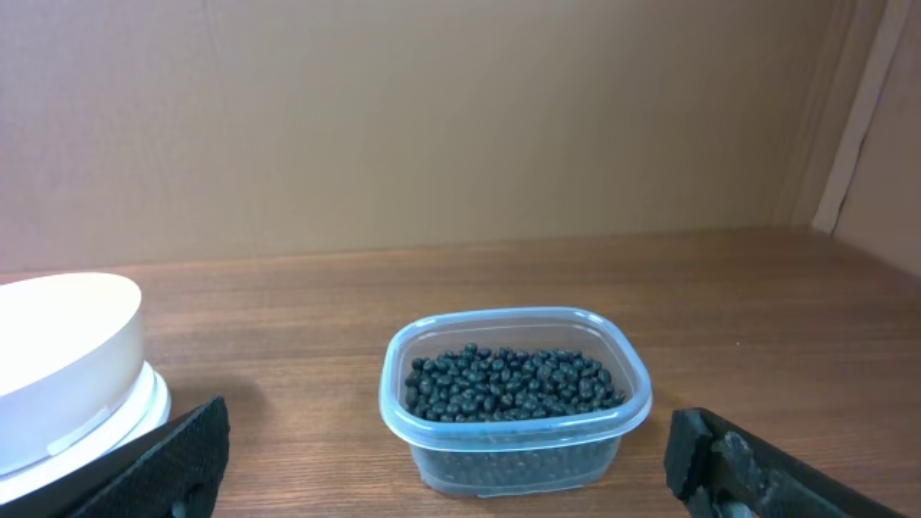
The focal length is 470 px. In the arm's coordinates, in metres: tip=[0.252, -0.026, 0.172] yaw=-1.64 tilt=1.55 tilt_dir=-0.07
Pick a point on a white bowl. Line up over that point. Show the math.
White bowl: pixel (72, 330)
Going straight down, the gripper lands: below the image
Offset right in the image ≈ -0.311 m
Offset up in the image ≈ 0.233 m
Image right, in the arm's axes = (cos(yaw), sin(yaw)) = (cos(-1.64), sin(-1.64)) = (-0.069, -0.998)
Image up, in the arm's axes = (-sin(yaw), cos(yaw)) = (0.998, -0.069)
Move = offset right × image right + offset up × image up = -0.311 × (-0.069, -0.998) + 0.233 × (0.998, -0.069) = (0.254, 0.294) m
New position = tip + move = (0.252, -0.026) + (0.254, 0.294) = (0.506, 0.268) m
Length of the move = √(0.254² + 0.294²) = 0.389 m
Lined up before moving (within 0.02 m)? 0.389 ≥ 0.02, so no
